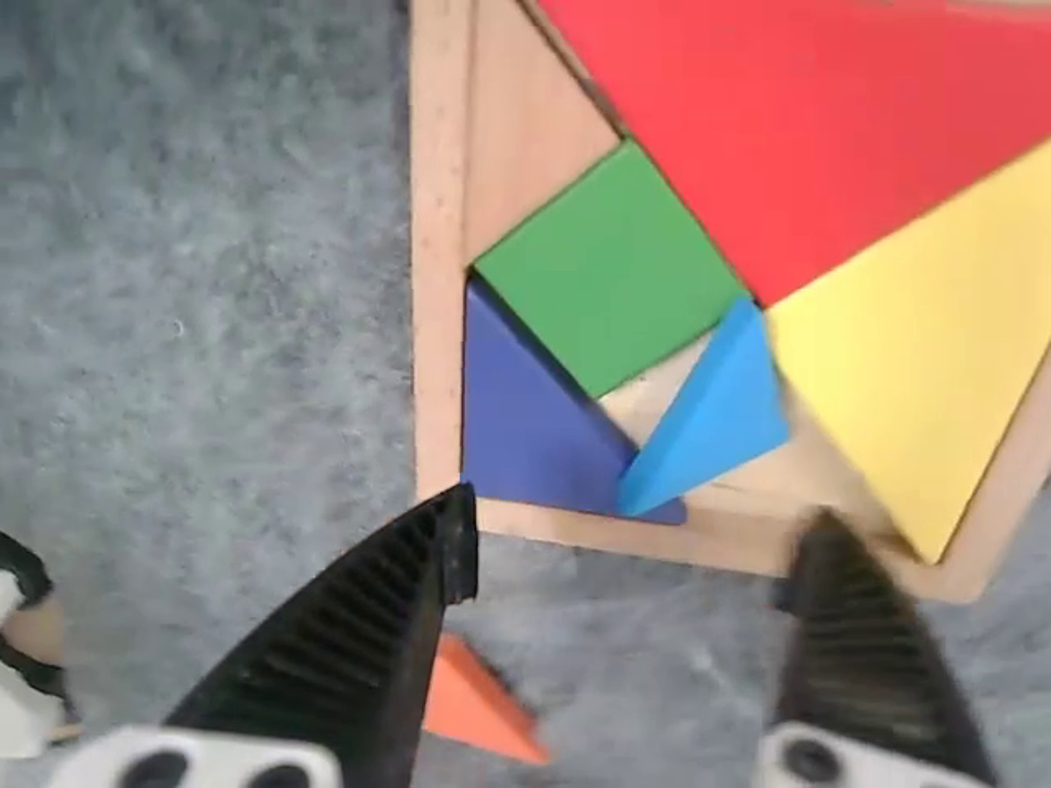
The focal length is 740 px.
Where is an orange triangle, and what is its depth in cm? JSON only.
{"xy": [478, 705], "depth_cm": 20.6}
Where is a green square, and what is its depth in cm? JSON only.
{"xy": [608, 271], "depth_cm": 13.7}
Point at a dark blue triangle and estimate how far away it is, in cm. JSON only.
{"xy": [526, 427], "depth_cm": 15.7}
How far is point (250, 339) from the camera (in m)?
0.16
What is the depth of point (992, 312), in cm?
13.5
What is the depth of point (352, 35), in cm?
13.1
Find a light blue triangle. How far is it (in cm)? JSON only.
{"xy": [715, 412], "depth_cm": 14.6}
